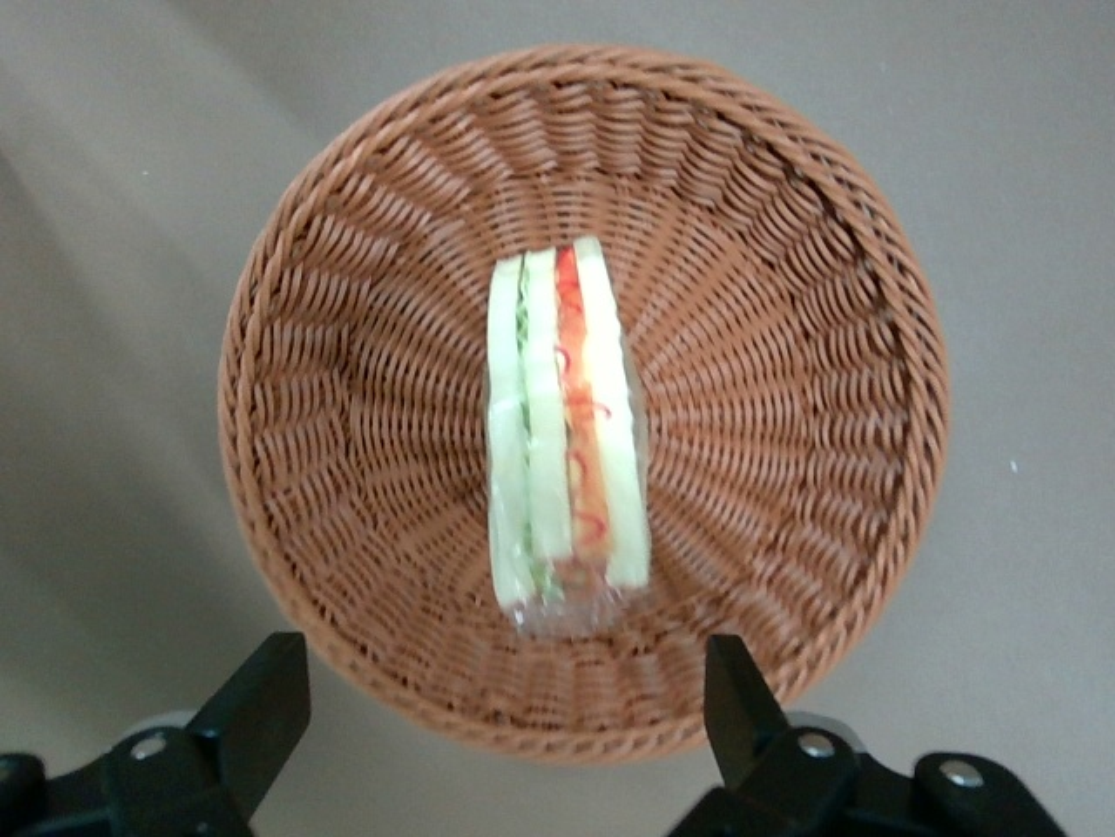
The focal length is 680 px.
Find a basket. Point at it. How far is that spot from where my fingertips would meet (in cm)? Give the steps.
Where the fingertips would meet: pixel (512, 644), depth ≈ 16.3 cm
Basket: pixel (779, 321), depth ≈ 30.0 cm
Forward = object depth - fingertip depth = 30.0 - 16.3 = 13.7 cm
Right of the fingertips ≈ 10.9 cm
Down from the fingertips ≈ -9.9 cm
Straight-line distance = √(forward² + right² + down²) = √(13.7² + 10.9² + (-9.9)²) = 20.1 cm
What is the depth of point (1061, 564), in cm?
32.8
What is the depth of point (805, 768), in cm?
9.8
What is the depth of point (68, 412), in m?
0.33
